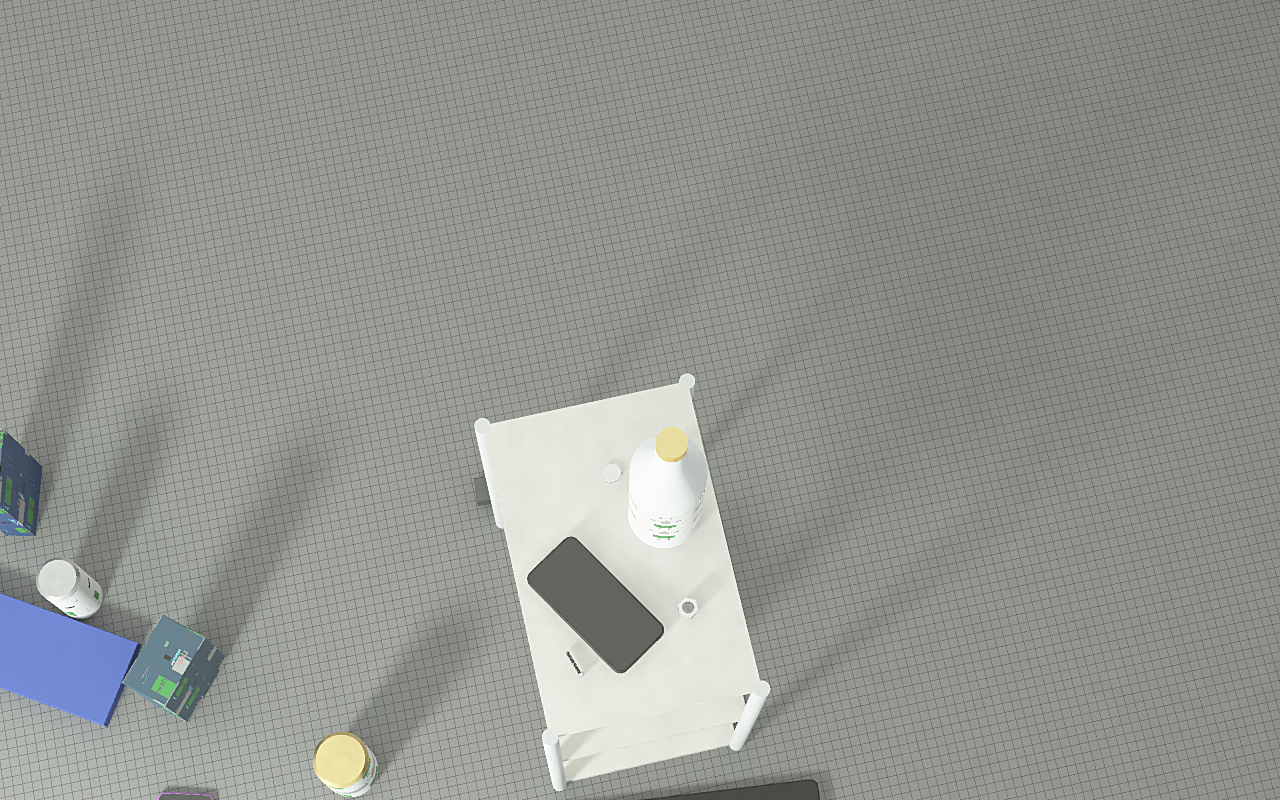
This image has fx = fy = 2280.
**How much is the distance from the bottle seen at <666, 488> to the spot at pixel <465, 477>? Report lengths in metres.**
Going straight from the bottle seen at <666, 488> to the spot at pixel <465, 477> covers 0.76 m.

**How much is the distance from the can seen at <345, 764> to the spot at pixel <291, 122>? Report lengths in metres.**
Going straight from the can seen at <345, 764> to the spot at pixel <291, 122> covers 0.87 m.

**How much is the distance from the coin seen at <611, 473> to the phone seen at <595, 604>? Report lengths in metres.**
Going straight from the coin seen at <611, 473> to the phone seen at <595, 604> covers 0.14 m.

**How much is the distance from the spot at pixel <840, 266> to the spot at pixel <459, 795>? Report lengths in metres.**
Going straight from the spot at pixel <840, 266> to the spot at pixel <459, 795> covers 0.84 m.

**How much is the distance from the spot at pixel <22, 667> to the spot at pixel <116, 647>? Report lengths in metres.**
Going straight from the spot at pixel <22, 667> to the spot at pixel <116, 647> covers 0.12 m.

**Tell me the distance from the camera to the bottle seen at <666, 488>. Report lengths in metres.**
Looking through the camera, the bottle seen at <666, 488> is about 2.18 m away.

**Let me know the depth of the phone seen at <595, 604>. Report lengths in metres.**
Looking through the camera, the phone seen at <595, 604> is about 2.36 m away.

